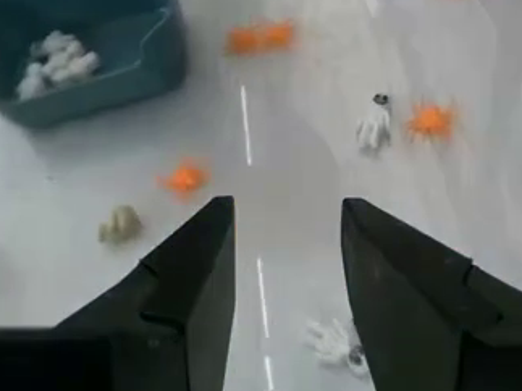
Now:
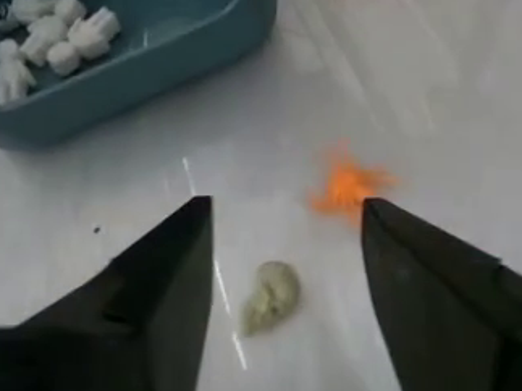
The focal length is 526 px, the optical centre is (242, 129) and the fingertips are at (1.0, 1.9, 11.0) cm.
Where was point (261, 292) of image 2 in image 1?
[110, 218]
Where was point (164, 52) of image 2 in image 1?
[101, 84]
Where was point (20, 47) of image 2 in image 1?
[42, 68]
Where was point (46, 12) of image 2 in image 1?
[62, 48]
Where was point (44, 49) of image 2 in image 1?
[53, 71]
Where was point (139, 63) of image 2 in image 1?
[88, 88]
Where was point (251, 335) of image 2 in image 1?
[101, 241]
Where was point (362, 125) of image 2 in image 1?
[209, 144]
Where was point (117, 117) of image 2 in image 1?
[80, 117]
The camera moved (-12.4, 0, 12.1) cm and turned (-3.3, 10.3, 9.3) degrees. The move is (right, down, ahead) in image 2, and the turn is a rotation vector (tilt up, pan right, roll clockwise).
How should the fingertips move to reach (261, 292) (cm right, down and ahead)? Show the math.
Match in image 1: (110, 218)
Lens distortion: small
Without the rotation = (110, 218) rotated by (3.3, -10.3, -9.3) degrees = (21, 221)
Shift in x = 21 - 261 = -240 px
Pixels from centre = 21 - 242 = -221 px
Depth = (focal length · move right - pixels from centre · move ahead) / shift = (526 · (-12.4) - (-221) · 12.1) / (-240) = (-6522.4 - (-2674.1)) / (-240) = -3848.3 / (-240) = 16.0 cm
Right of the camera = (x - centre x) · depth / focal length = (261 - 242) · 16.0 / 526 = 0.6 cm
Down from the camera = (y - centre y) · depth / focal length = (292 - 129) · 16.0 / 526 = 5.0 cm
Offset = (right, down, depth) - fingertips = (0.6, 5.0, 16.0) - (1.0, 1.9, 11.0) = (-0.4, 3.1, 5.0) cm
Between the fingers? no
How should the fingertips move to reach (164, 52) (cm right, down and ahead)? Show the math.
Match in image 1: (101, 84)
Lens distortion: small
Without the rotation = (101, 84) rotated by (3.3, -10.3, -9.3) degrees = (-16, 82)
Shift in x = -16 - 164 = -180 px
Pixels from centre = -16 - 242 = -258 px
Depth = (focal length · move right - pixels from centre · move ahead) / shift = (526 · (-12.4) - (-258) · 12.1) / (-180) = (-6522.4 - (-3121.8)) / (-180) = -3400.6 / (-180) = 18.9 cm
Right of the camera = (x - centre x) · depth / focal length = (164 - 242) · 18.9 / 526 = -2.8 cm
Down from the camera = (y - centre y) · depth / focal length = (52 - 129) · 18.9 / 526 = -2.8 cm
Offset = (right, down, depth) - fingertips = (-2.8, -2.8, 18.9) - (1.0, 1.9, 11.0) = (-3.8, -4.7, 7.9) cm
Between the fingers? no
